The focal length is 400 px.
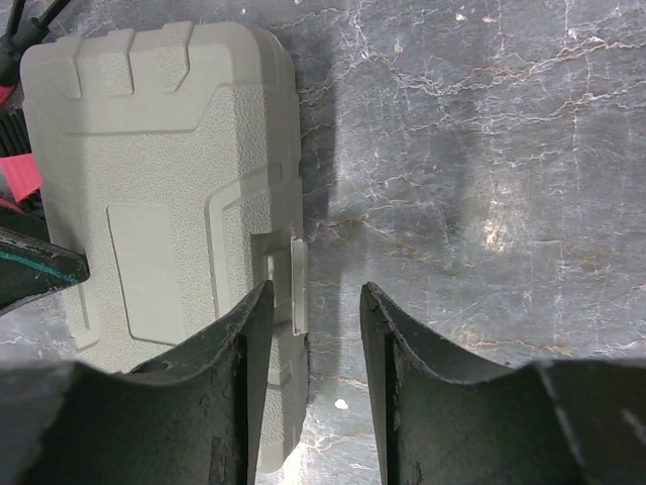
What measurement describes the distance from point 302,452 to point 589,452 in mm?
234

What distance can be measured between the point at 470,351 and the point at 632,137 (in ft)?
0.360

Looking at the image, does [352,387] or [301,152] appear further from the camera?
[352,387]

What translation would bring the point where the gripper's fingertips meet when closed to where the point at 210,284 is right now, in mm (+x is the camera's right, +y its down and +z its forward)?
(-44, -1, 15)

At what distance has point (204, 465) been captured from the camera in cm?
6.6

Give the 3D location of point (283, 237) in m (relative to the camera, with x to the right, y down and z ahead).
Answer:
(-0.016, -0.003, 0.164)

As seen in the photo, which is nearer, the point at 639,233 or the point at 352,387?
the point at 639,233

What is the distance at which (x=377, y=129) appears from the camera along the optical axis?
17.5 cm

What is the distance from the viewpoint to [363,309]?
13.0 centimetres

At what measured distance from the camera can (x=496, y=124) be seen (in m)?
0.160

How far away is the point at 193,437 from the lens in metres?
0.059

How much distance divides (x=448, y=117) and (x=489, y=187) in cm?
3.4

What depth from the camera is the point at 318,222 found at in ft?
0.638

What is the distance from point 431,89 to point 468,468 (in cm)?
14.9

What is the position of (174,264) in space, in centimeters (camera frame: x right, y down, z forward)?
(-6.3, 0.9, 16.8)

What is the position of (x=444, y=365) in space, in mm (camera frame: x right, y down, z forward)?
(23, 23, 74)

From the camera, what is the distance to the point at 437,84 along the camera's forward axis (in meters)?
0.163

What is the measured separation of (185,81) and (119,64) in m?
0.030

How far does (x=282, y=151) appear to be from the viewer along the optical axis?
6.20 inches

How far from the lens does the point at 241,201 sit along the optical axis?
0.491 ft

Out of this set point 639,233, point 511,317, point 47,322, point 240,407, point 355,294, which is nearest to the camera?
point 240,407

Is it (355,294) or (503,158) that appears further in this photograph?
(355,294)

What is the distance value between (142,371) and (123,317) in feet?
0.423

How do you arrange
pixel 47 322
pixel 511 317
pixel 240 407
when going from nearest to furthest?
pixel 240 407
pixel 511 317
pixel 47 322

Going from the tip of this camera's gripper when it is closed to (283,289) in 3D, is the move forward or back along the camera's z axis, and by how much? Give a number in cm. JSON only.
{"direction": "forward", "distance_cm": 1.9}

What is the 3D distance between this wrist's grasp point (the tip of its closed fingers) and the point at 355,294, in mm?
53

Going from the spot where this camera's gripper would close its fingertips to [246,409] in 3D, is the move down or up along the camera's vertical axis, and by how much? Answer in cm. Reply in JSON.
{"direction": "down", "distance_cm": 2.0}
